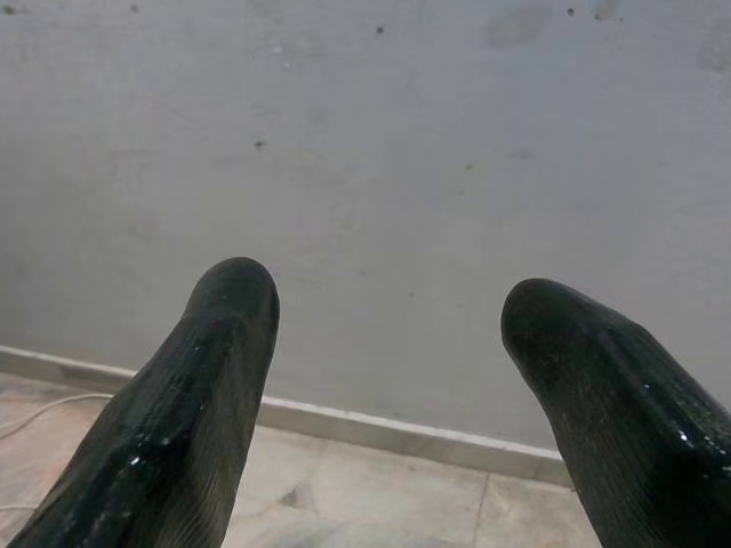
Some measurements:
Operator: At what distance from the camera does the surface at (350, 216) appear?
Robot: 78.2 cm
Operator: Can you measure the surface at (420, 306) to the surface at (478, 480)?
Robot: 41.6 cm
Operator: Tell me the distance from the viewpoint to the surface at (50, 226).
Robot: 88.3 cm
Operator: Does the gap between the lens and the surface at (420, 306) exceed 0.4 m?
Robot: yes
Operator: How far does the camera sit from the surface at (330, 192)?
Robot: 77.1 cm
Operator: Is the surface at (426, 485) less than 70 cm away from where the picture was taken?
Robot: no
